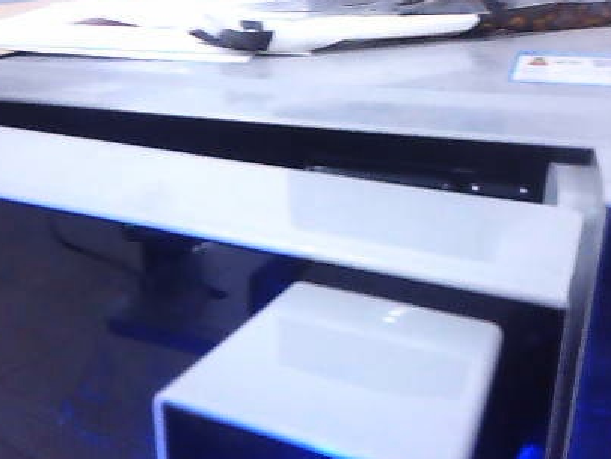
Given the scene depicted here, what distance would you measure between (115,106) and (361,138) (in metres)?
0.070

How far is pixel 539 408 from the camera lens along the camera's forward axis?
0.109m

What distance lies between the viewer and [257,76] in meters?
0.224

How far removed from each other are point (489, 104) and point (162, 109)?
88 millimetres

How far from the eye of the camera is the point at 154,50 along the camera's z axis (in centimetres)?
25.3

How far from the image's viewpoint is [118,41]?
26.7cm

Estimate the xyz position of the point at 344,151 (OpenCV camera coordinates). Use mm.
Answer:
(10, -19, 170)

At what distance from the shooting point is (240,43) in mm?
263

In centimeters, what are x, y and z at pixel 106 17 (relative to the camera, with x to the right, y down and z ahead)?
(-9.8, -10.4, 33.3)

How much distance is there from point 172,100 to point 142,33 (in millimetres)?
111

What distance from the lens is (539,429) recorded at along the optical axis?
0.363 ft

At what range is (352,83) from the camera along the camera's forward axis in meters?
0.212

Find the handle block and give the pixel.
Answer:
(322, 435)

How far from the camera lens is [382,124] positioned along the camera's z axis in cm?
16.7
